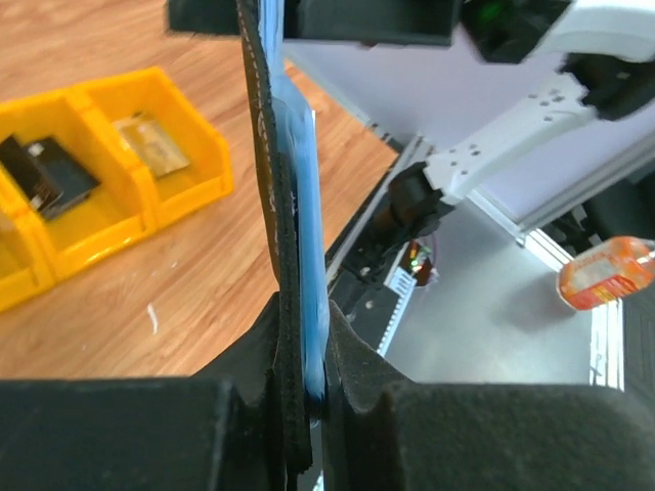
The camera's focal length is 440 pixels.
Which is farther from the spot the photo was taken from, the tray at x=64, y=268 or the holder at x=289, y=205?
the tray
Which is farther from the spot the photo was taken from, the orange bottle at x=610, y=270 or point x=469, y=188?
the orange bottle at x=610, y=270
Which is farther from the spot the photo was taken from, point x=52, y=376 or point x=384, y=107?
point x=384, y=107
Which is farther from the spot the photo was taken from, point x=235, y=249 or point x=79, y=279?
point x=235, y=249
